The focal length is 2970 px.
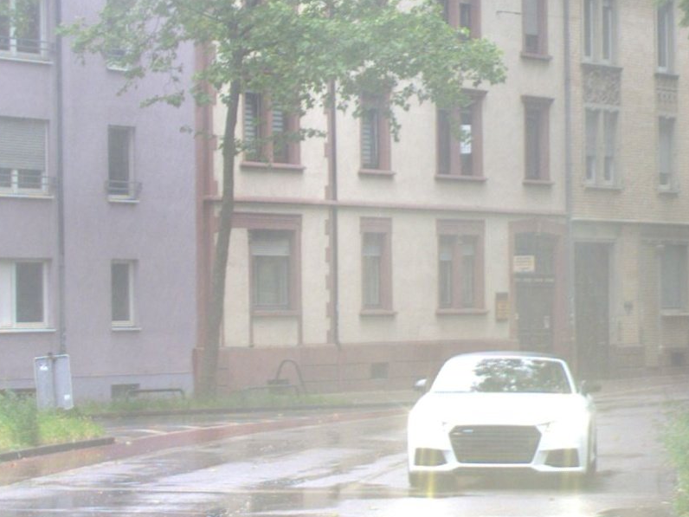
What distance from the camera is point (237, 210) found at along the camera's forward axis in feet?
214

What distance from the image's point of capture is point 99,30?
5756 centimetres

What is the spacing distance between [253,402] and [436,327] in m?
13.6

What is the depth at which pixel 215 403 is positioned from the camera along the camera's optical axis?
191ft

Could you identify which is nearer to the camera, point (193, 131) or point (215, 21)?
point (215, 21)

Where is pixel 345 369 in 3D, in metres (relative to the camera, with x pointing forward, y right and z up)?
(68.39, 0.02, -2.54)

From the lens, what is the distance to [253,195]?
5922 cm

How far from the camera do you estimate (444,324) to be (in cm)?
7238

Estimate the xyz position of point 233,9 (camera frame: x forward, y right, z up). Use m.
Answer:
(58.37, -2.19, 4.86)

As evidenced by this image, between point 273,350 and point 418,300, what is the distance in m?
6.34

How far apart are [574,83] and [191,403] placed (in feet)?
77.6

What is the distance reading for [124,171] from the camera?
62118mm

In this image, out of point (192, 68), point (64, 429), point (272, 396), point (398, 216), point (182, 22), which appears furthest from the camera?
point (398, 216)

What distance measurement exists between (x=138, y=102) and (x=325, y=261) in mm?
7530

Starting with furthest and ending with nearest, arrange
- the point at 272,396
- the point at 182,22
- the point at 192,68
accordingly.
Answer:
1. the point at 182,22
2. the point at 272,396
3. the point at 192,68

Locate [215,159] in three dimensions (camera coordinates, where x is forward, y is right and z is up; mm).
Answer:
(64715, -2825, 2138)

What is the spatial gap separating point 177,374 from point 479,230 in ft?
42.2

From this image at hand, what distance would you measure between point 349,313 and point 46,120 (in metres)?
11.4

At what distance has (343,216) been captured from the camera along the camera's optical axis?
68.6 meters

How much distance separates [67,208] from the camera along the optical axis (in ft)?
199

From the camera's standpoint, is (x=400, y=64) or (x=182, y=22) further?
(x=182, y=22)

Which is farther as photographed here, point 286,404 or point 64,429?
point 286,404

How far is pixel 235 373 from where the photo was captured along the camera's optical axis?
5982cm
